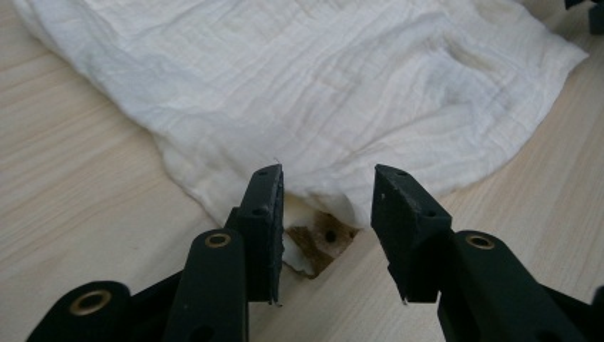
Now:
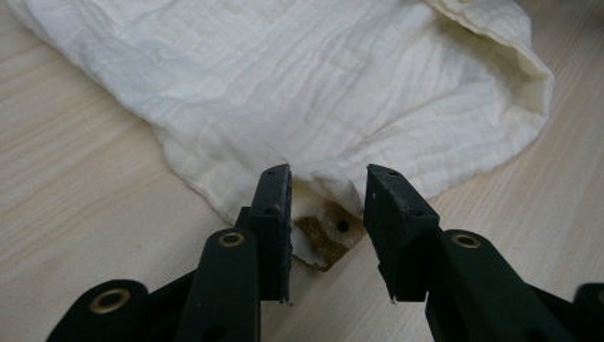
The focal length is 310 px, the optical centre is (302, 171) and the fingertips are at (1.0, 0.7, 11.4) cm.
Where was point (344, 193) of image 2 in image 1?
[335, 202]
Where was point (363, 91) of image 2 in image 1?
[352, 110]
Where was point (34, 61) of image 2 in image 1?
[40, 69]
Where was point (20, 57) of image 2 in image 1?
[26, 65]
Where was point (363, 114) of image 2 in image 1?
[352, 131]
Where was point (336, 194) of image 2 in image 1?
[328, 204]
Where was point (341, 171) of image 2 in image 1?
[333, 182]
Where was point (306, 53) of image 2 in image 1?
[300, 72]
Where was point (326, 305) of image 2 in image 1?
[312, 308]
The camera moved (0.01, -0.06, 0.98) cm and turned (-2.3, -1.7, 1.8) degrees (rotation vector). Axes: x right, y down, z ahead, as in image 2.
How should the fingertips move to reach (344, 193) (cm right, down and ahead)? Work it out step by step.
Match in image 1: (335, 202)
Lens distortion: small
Without the rotation = (335, 202) rotated by (2.3, 1.7, -1.8) degrees = (345, 188)
Parallax in y = 188 - 193 = -5 px, too small to triangulate
Estimated depth ≈ 11.4 cm
Right of the camera = (x - centre x) · depth / focal length = (344 - 302) · 11.4 / 310 = 1.5 cm
Down from the camera = (y - centre y) · depth / focal length = (193 - 171) · 11.4 / 310 = 0.8 cm
From the fingertips = (right, down, depth) - fingertips = (1.5, 0.8, 11.4) - (1.0, 0.7, 11.4) = (0.5, 0.1, 0.0) cm
Between the fingers? yes
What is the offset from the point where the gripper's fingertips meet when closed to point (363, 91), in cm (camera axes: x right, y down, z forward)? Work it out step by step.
Match in image 1: (352, 110)
Lens distortion: small
Without the rotation = (352, 110) rotated by (2.3, 1.7, -1.8) degrees = (360, 95)
Parallax in y = 95 - 91 = 4 px, too small to triangulate
Estimated depth ≈ 16.8 cm
Right of the camera = (x - centre x) · depth / focal length = (363 - 302) · 16.8 / 310 = 3.3 cm
Down from the camera = (y - centre y) · depth / focal length = (91 - 171) · 16.8 / 310 = -4.3 cm
From the fingertips = (right, down, depth) - fingertips = (3.3, -4.3, 16.8) - (1.0, 0.7, 11.4) = (2.3, -5.0, 5.4) cm
Between the fingers? no
